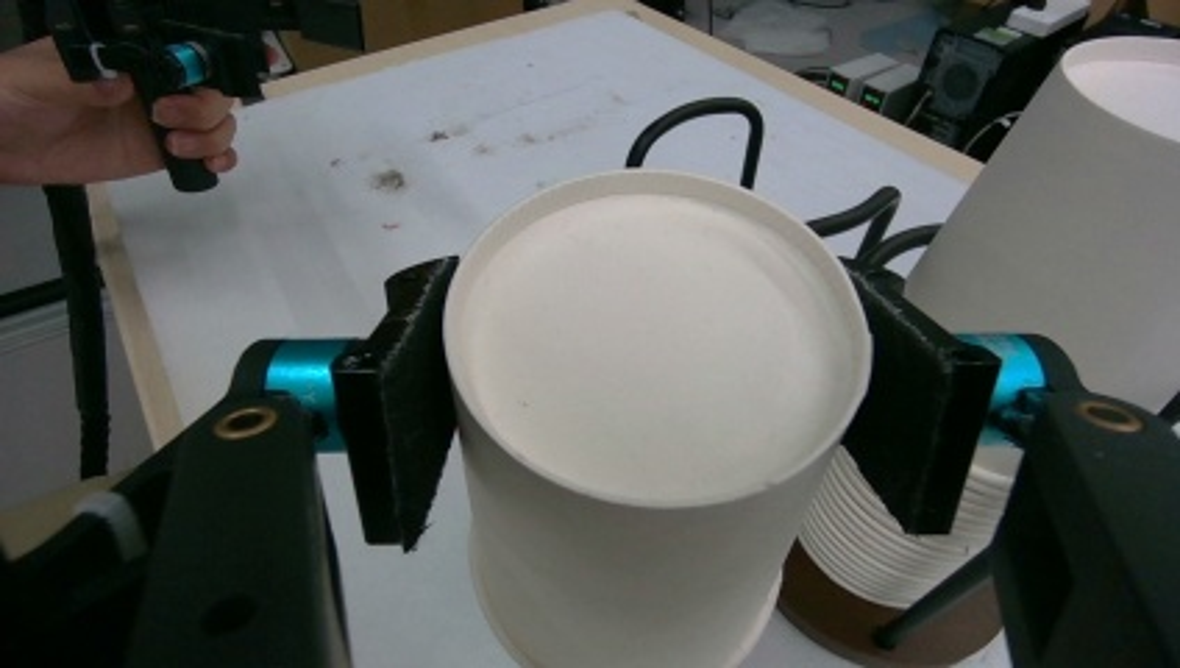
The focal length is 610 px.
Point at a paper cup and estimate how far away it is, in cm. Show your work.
Position in the image: (658, 332)
Edges: (460, 418), (850, 418)
Apparent span = 850 - 460 = 390 px
Actual span ≈ 5.1 cm
Distance from the camera = focal length * actual span / apparent span = 610 * 5.1 / 390 = 8.0 cm
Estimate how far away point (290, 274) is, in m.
0.368
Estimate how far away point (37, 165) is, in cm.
30.3
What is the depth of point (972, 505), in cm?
17.0
